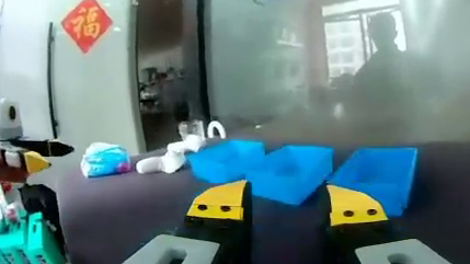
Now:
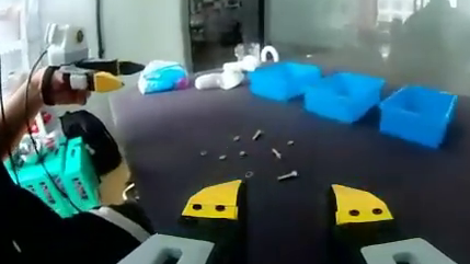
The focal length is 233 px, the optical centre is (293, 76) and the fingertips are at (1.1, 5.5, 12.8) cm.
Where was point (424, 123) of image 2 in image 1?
[384, 190]
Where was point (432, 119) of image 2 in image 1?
[392, 185]
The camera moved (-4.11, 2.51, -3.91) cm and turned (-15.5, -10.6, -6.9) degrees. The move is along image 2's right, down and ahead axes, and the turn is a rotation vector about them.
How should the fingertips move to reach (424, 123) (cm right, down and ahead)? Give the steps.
Same point in image 1: (384, 190)
Lens distortion: too large to triangulate
Depth by eye: about 31.3 cm
Right of the camera: about 20.2 cm
Down from the camera: about 7.2 cm
From the fingertips = (right, down, depth) - fingertips = (20.2, 7.2, 31.3) - (1.1, 5.5, 12.8) = (19.1, 1.7, 18.5) cm
Between the fingers? no
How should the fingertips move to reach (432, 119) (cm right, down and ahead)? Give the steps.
Same point in image 1: (392, 185)
Lens distortion: too large to triangulate
Depth by eye: about 30.4 cm
Right of the camera: about 21.1 cm
Down from the camera: about 6.6 cm
From the fingertips = (right, down, depth) - fingertips = (21.1, 6.6, 30.4) - (1.1, 5.5, 12.8) = (20.0, 1.1, 17.6) cm
Between the fingers? no
